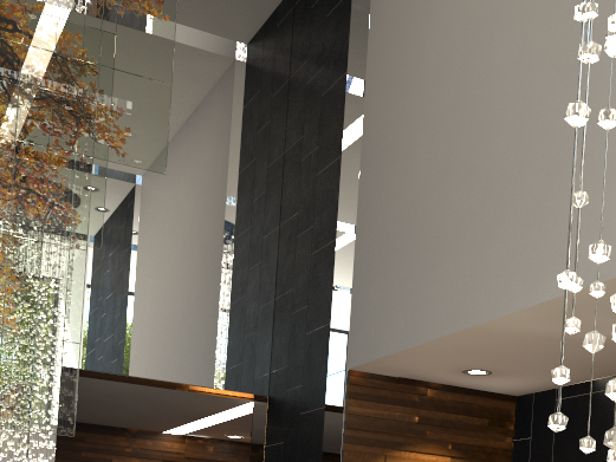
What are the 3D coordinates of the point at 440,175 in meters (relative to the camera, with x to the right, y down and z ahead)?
(0.72, -0.29, 5.91)

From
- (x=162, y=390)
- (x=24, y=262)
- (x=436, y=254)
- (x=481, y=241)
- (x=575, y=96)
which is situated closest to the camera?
(x=575, y=96)

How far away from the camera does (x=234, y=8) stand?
27.7 feet

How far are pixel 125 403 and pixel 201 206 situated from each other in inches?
73.1

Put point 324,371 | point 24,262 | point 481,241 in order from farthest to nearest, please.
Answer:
point 324,371, point 24,262, point 481,241

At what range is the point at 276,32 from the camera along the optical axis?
854cm

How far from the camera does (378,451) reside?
6.46 meters

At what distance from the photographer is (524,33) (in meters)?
5.41

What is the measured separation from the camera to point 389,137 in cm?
661

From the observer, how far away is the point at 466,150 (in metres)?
5.70

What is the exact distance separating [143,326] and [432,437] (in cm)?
225

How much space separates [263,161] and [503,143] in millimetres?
3126

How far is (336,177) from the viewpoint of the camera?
23.9 ft

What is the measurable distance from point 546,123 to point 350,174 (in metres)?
2.18

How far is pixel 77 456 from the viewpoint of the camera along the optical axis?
9878 mm

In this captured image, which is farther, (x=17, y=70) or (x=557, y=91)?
(x=17, y=70)

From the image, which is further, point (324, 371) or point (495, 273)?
point (324, 371)

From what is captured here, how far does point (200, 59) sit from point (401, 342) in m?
3.18

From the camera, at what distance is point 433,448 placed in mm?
6612

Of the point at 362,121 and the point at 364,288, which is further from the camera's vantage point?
the point at 362,121

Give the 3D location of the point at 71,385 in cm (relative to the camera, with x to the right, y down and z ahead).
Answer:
(-143, 90, 625)

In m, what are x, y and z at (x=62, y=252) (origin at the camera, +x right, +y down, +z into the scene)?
(-1.47, 0.14, 6.46)

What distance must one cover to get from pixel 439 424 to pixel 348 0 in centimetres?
291
